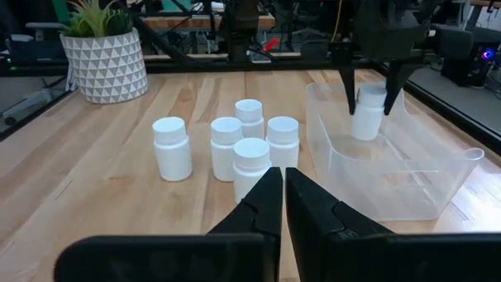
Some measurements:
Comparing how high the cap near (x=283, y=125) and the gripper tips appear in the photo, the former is higher.
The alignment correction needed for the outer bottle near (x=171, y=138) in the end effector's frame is 0.11 meters left and 0.05 meters down.
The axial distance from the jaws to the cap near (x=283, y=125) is 0.19 meters.
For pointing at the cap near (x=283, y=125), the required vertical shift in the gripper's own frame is down.
